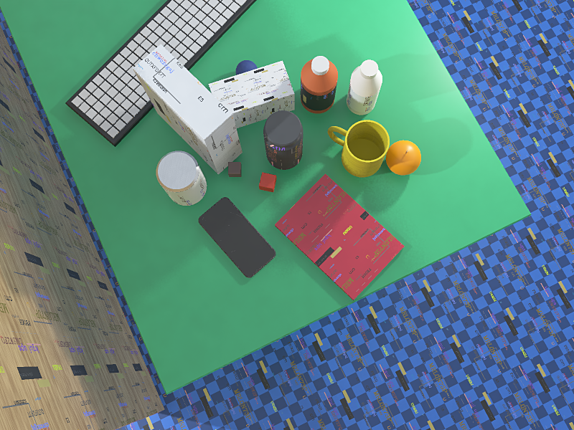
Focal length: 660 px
How far away does the keyboard at (116, 80) sit from the point where this was shot? Tell me briefly.
Close to 1258 mm.
If you measured straight from point (492, 322) to the keyboard at (116, 80) with a ruler, what would you get? Tell me briefly.
Best guess: 1185 mm.
Quick one: depth of point (66, 107)? Tell me briefly.
About 1264 mm from the camera.
From where this photo was taken, how far away is point (385, 259)? Tell me briefly.
It's roughly 1183 mm from the lens.
Estimate how far from the lens the mug at (362, 146) is. Tell me briefly.
The depth is 1236 mm.
How far away does point (492, 322) sit from the point where this was shot? Tell me briefly.
About 1804 mm from the camera.
The bottle at (318, 84): less than 2000 mm from camera? Return a boolean.
true
